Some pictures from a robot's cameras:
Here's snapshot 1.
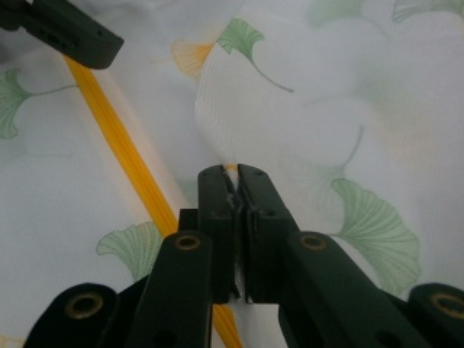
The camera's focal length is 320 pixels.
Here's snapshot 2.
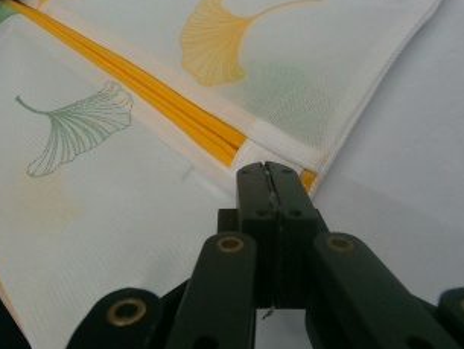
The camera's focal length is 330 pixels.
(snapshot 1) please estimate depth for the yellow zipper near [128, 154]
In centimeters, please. I'd say 17.0 cm.
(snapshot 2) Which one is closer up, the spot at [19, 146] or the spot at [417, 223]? The spot at [417, 223] is closest.
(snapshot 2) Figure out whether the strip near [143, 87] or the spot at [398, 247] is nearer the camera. Looks like the spot at [398, 247].
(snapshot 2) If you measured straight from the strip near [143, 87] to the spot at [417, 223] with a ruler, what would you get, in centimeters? It comes to 12.0 cm.
